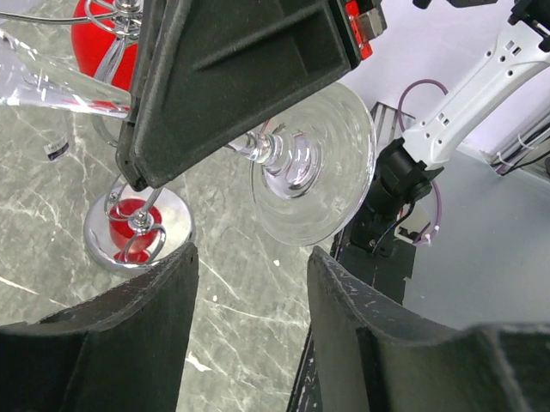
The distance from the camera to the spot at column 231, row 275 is 52 cm.
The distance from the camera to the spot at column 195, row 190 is 58 cm.
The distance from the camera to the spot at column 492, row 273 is 65 cm.
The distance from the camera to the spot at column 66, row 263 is 47 cm.
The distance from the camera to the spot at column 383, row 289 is 57 cm.
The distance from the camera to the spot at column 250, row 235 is 56 cm.
